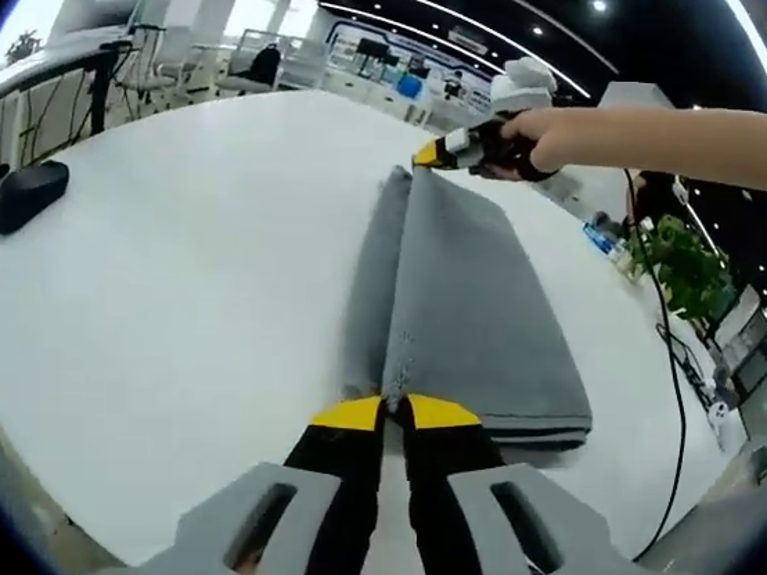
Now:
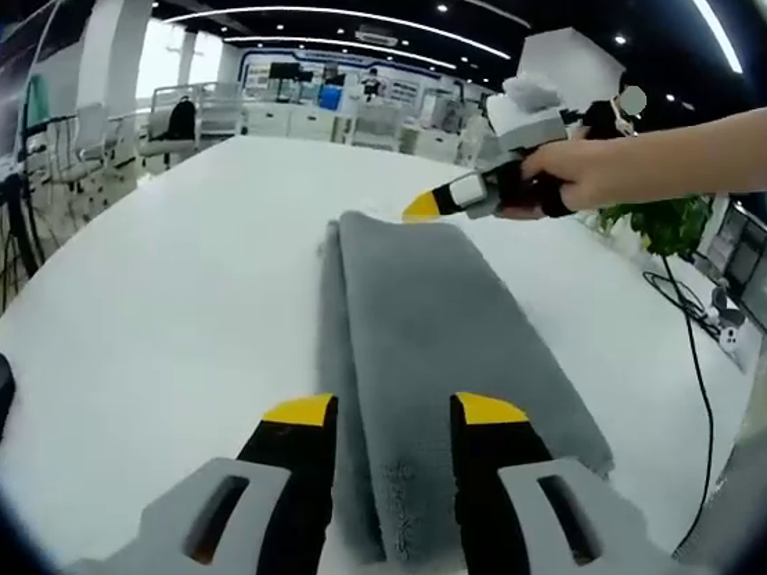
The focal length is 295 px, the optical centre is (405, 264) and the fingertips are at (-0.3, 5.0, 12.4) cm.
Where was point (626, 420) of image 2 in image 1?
[608, 410]
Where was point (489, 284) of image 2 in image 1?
[518, 250]
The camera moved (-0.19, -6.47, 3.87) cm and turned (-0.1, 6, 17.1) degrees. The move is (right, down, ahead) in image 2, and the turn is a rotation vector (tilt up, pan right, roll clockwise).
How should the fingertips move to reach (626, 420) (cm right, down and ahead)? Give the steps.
In image 1: (608, 410)
Lens distortion: too large to triangulate
Depth ~ 18.7 cm
Right of the camera ~ 20.7 cm
Down from the camera ~ 14.7 cm
From the fingertips = (right, down, depth) - fingertips = (20.7, 14.7, 18.7) - (-0.3, 5.0, 12.4) = (21.0, 9.7, 6.3) cm
Between the fingers? no
